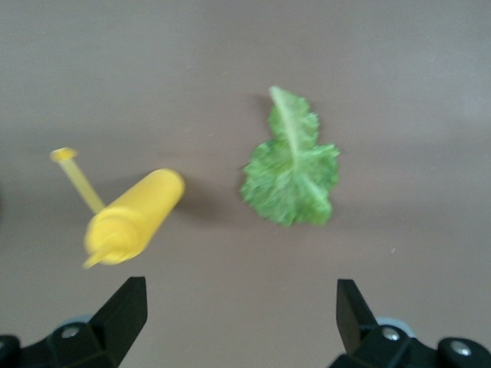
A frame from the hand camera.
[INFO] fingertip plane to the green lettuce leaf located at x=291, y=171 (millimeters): 219
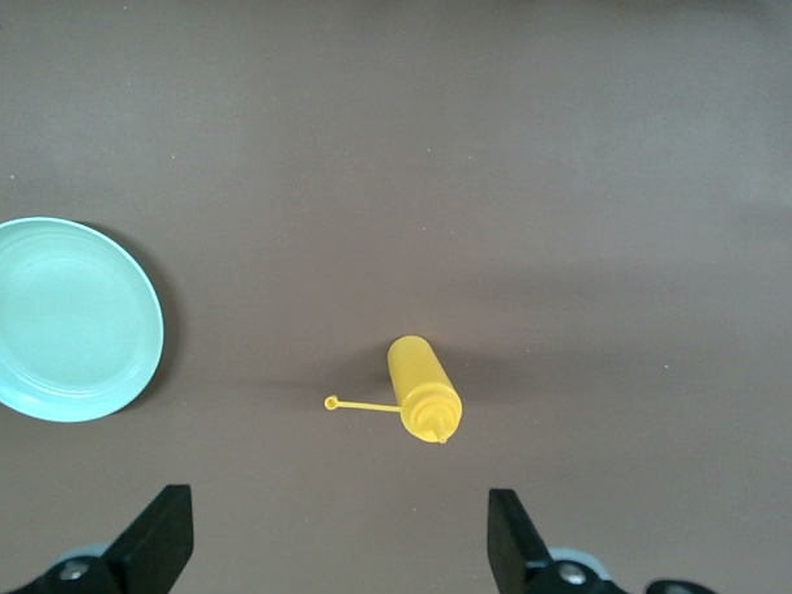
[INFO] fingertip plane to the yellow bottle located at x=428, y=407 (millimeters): 208
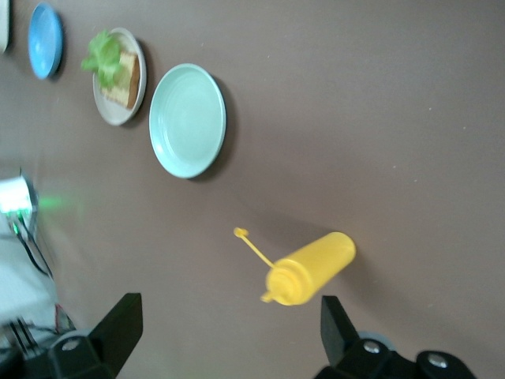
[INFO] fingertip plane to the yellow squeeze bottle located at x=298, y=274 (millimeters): 128
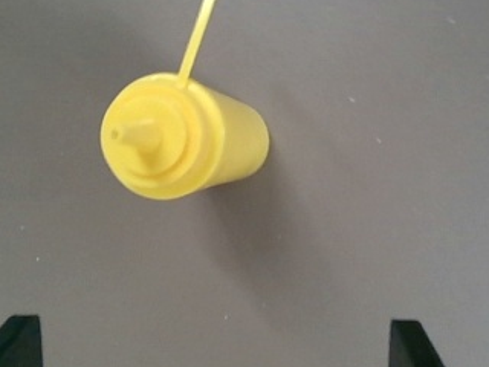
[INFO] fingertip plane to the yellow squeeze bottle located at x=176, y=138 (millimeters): 52
